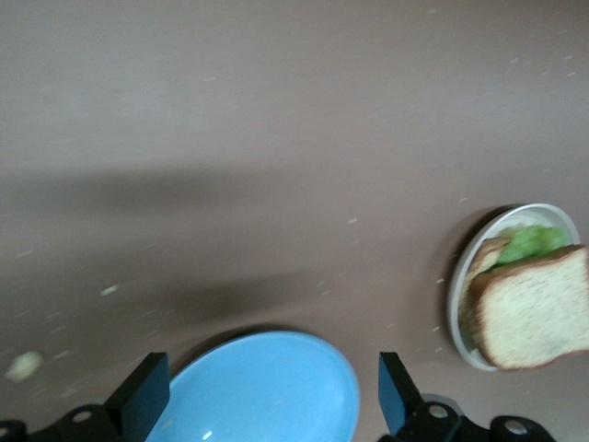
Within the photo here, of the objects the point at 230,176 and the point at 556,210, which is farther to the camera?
the point at 556,210

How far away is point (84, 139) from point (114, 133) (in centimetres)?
1.9

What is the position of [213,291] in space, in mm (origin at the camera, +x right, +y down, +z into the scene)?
(-70, 55, 295)

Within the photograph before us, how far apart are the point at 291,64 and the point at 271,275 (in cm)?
17.4

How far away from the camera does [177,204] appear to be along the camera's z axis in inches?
10.64

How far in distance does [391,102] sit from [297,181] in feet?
0.373

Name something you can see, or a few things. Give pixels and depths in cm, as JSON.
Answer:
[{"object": "blue plate", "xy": [267, 391], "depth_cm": 32.7}, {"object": "sandwich", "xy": [534, 308], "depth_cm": 36.1}]

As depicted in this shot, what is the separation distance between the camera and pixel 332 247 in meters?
0.328

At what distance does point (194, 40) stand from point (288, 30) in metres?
0.072

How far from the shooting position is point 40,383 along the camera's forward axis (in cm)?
26.0

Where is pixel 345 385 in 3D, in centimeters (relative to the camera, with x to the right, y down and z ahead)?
(4.6, 15.5, 34.4)

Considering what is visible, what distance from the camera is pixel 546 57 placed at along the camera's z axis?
0.377 meters

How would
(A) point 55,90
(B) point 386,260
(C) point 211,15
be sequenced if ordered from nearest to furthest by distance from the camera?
(A) point 55,90 → (C) point 211,15 → (B) point 386,260

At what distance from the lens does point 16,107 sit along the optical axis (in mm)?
222

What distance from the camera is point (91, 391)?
27.5 centimetres

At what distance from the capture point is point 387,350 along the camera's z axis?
38.0 centimetres

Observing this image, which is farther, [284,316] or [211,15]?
[284,316]

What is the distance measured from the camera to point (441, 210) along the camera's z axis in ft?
1.206
